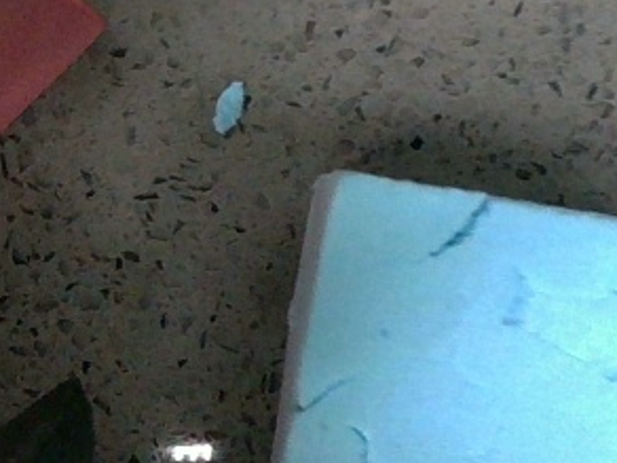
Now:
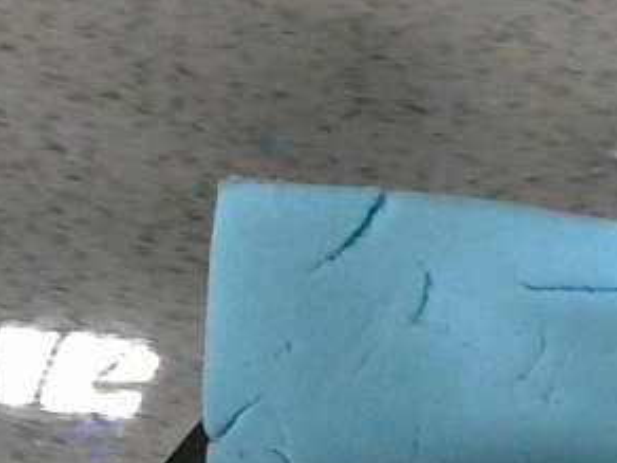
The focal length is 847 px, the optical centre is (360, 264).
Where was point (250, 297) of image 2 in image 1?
moved
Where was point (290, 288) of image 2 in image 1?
moved
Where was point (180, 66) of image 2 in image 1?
out of view
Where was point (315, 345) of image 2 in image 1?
moved
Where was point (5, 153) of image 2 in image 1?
hidden
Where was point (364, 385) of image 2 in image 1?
moved
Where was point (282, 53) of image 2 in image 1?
out of view
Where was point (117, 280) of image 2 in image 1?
out of view
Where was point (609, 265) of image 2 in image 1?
moved
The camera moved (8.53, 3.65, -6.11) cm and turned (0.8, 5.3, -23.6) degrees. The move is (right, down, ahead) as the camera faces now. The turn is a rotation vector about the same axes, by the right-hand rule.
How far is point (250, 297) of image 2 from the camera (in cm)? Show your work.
Match in image 1: it moved, so can't triangulate
Estimated depth: about 7.9 cm
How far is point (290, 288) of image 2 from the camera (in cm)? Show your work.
Match in image 1: it moved, so can't triangulate
Estimated depth: about 8.0 cm
